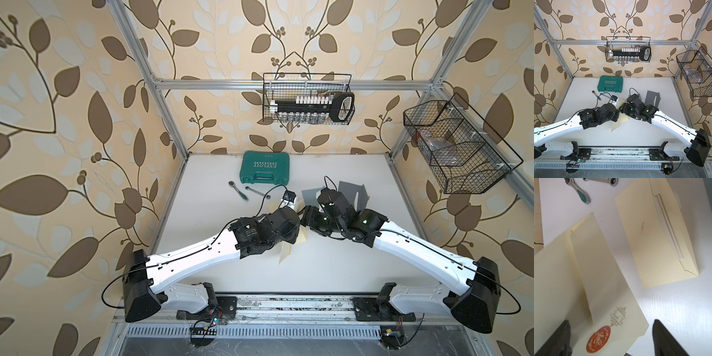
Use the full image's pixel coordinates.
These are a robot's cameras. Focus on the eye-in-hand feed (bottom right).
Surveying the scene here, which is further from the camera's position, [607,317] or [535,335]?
[607,317]

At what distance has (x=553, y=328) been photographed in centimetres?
8.9

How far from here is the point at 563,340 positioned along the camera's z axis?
84mm

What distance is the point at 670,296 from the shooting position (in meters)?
0.266

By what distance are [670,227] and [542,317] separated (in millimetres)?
243

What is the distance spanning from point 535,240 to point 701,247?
0.697 m

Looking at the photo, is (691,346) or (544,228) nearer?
(691,346)

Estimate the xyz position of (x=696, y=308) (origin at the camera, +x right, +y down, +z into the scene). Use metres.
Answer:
(0.126, 0.066, 0.244)

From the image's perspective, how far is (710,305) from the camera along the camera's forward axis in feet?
0.763

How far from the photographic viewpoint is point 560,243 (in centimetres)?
8.8

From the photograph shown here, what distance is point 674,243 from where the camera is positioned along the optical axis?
24.9 centimetres

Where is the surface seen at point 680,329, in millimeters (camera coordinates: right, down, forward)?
(106, 108, 264)

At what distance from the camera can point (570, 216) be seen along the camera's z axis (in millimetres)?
425

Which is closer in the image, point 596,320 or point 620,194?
point 596,320

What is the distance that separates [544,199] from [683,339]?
69.3 cm

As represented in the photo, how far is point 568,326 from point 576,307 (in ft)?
0.046

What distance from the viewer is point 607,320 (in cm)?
12.9
